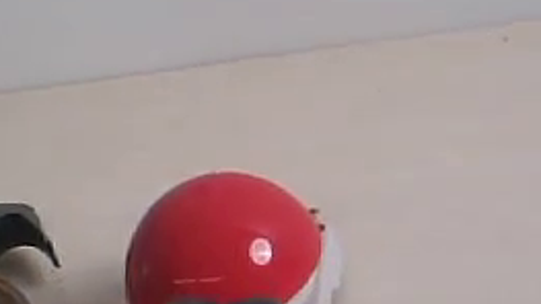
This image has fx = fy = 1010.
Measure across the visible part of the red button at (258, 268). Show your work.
True size ≈ 10.0 cm
Opposite edges: (126, 252), (340, 278)
Size in pixels = √((340 - 126)² + (278 - 252)²) = 216 px
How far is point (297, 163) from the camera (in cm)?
60.0
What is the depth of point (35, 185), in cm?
65.9
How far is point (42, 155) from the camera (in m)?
0.694
